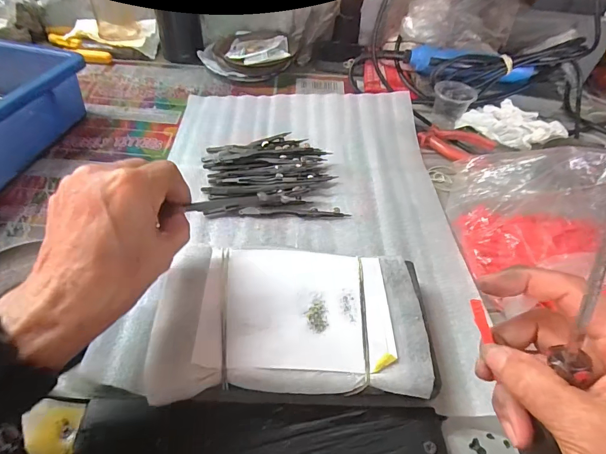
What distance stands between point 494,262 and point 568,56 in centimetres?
37.7

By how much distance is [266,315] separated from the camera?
0.265 meters

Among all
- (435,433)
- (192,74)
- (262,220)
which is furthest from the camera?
(192,74)

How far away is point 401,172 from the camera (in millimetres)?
432

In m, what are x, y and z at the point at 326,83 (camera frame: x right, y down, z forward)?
(0.035, -0.213, 0.563)

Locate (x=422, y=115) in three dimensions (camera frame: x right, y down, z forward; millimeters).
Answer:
(159, -150, 513)

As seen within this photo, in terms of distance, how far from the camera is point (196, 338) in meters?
0.248

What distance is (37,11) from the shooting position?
1.848 feet

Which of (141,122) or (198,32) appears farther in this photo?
(198,32)

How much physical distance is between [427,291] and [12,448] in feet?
0.954

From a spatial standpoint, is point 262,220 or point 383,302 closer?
point 383,302

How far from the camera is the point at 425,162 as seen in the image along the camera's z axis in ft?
1.491

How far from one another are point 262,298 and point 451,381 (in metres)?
0.146

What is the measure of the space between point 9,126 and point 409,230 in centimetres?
39.6

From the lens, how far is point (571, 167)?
0.344 meters

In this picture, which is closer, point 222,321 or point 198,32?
point 222,321

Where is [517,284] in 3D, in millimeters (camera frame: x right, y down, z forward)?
(111, 30, 201)

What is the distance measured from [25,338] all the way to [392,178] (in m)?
0.357

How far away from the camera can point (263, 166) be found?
40.2 cm

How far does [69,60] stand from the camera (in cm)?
39.6

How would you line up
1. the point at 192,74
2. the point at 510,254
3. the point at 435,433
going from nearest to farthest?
the point at 435,433 → the point at 510,254 → the point at 192,74

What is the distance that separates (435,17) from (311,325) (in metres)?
0.469

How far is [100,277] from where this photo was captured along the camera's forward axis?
0.185m
